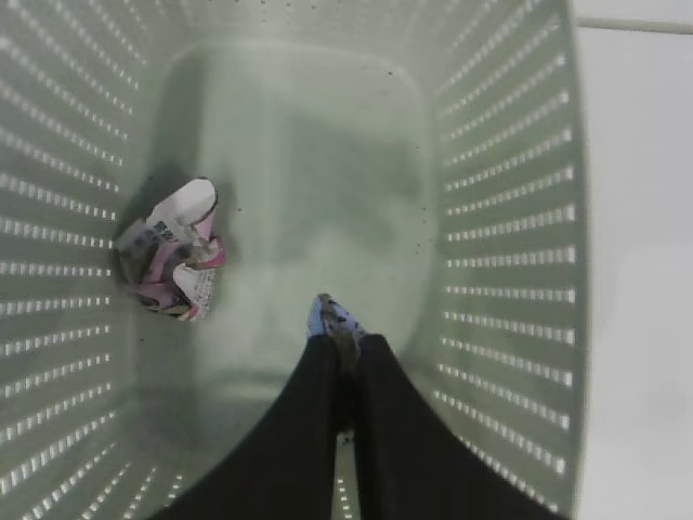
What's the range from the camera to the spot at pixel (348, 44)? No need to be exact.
Roughly 23cm.
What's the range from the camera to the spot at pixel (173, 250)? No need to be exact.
Roughly 20cm.
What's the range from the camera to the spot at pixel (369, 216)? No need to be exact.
Roughly 23cm.
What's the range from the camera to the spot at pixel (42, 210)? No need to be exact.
Roughly 16cm.
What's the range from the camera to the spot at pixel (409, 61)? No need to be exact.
Roughly 23cm.
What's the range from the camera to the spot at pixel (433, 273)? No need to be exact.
Roughly 22cm.
